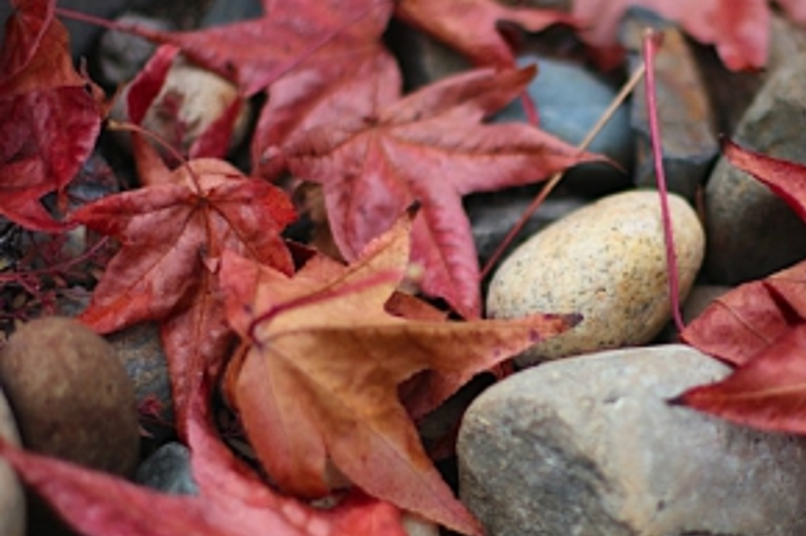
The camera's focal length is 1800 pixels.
Can you tell whether the red leaf on stone located at (351, 376) is broader than 2 in? Return JSON. Answer: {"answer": true}
please estimate depth for the blue-gray rock located at (635, 501)
Measure in inches. Return JSON. Answer: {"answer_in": 16.1}
Can u tell how long the white speckled stone located at (601, 273) is
Measure in inches. Return JSON. Answer: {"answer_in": 2.3}
Planning a pinch grasp: is the white speckled stone located at (601, 273) narrower than the 4 in finger gap? Return JSON. Answer: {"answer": true}
